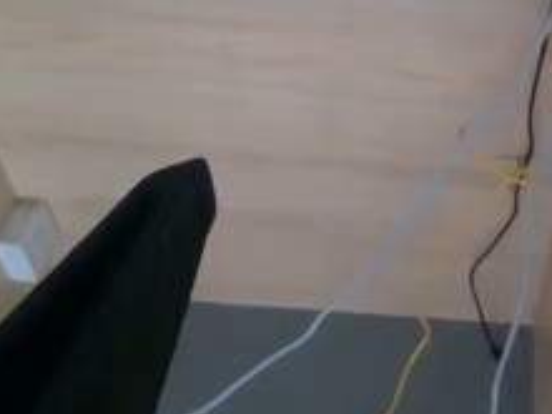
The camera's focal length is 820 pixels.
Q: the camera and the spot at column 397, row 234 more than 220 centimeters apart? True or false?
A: False.
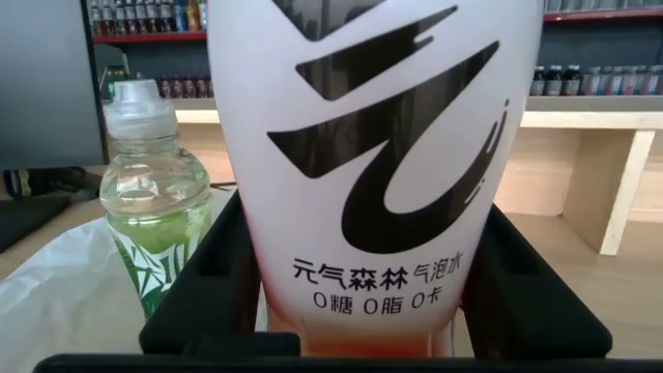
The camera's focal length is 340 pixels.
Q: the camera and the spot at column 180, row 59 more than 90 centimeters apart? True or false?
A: True.
